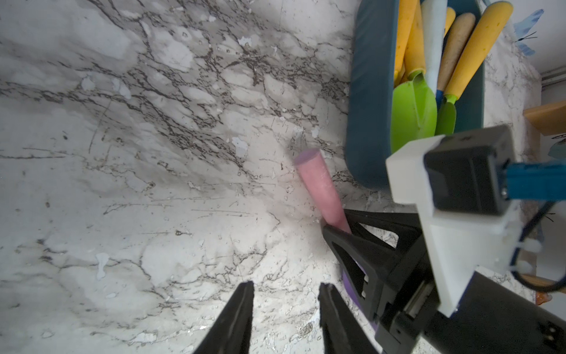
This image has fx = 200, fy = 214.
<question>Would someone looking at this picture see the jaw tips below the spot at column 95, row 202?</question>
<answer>Yes.</answer>
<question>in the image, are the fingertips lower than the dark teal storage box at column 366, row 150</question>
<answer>Yes.</answer>
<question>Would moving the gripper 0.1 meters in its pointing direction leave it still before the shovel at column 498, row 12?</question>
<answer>Yes.</answer>
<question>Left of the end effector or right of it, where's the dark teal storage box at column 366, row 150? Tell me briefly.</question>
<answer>Hmm, right.</answer>
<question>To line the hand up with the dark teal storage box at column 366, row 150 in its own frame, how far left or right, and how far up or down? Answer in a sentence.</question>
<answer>It's 0.075 meters right and 0.028 meters up in the gripper's frame.</answer>
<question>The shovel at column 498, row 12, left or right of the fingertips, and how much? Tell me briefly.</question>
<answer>For the shovel at column 498, row 12: 0.232 meters right.</answer>
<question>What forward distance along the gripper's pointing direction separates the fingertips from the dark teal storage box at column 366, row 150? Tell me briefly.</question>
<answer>Around 0.113 meters to go.</answer>
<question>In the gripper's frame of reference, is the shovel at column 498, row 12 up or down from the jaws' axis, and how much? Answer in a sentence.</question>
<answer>Moving 0.144 meters up aligns it.</answer>
